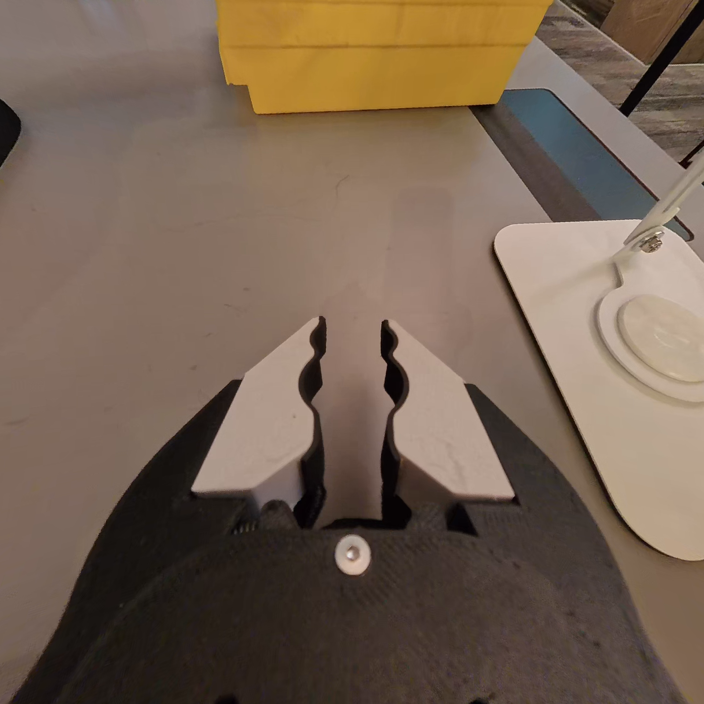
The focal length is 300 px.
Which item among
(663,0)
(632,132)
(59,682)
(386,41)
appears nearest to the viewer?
(59,682)

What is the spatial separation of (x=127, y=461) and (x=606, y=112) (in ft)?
1.841

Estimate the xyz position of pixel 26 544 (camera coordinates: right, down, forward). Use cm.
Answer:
(-14.3, 8.5, 13.0)

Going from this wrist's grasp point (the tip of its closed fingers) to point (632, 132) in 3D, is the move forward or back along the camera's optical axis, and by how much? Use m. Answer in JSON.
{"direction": "forward", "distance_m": 0.174}

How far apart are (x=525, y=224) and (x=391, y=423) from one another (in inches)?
9.53

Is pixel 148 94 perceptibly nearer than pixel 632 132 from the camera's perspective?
Yes

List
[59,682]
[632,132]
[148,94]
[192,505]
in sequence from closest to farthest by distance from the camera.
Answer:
[59,682] < [192,505] < [148,94] < [632,132]

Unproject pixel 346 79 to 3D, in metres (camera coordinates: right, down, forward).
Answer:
(-0.005, -0.256, 0.277)

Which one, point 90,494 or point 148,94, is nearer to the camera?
point 90,494

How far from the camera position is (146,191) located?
0.234 metres

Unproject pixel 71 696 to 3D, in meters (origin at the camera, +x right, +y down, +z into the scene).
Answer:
(-0.035, 0.042, 0.036)

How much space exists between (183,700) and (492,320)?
212 millimetres

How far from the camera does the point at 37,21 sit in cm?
34.8

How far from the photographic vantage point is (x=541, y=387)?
18.1 cm

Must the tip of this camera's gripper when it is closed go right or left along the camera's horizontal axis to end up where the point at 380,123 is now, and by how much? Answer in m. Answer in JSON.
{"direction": "right", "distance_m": 0.028}

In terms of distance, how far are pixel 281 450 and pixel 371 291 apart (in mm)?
152

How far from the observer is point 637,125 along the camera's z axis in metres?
1.724

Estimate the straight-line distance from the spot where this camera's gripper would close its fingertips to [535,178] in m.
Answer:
0.257

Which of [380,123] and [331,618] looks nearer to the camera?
[331,618]

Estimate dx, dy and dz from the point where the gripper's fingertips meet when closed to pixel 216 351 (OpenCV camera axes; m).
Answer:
(-0.082, 0.014, 0.025)

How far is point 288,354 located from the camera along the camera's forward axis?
0.349ft

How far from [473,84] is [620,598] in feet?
1.368

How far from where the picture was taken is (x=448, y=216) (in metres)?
0.245

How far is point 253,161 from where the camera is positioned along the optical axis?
26.0 cm

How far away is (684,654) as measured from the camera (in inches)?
5.05

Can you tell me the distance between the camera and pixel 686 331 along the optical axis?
193 mm

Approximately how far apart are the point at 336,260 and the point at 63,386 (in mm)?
179
